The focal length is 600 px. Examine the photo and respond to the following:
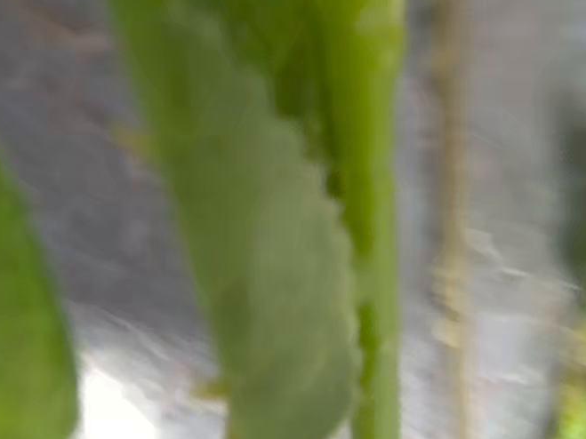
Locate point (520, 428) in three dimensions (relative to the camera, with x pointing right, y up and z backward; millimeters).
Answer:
(61, -52, -148)

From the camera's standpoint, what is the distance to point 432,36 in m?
0.098

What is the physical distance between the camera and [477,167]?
4.38 inches

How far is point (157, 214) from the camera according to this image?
0.308 feet

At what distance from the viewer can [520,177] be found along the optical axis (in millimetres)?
116

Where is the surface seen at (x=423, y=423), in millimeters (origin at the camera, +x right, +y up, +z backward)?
(31, -45, -133)

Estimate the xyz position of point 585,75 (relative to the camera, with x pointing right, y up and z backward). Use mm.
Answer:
(57, 26, -113)

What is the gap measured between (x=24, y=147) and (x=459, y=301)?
0.274 ft

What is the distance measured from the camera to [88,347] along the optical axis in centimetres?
9.8

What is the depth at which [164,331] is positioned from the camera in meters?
0.101

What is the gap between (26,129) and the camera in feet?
0.275

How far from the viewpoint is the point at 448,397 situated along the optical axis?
0.436 ft

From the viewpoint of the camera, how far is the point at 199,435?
111mm
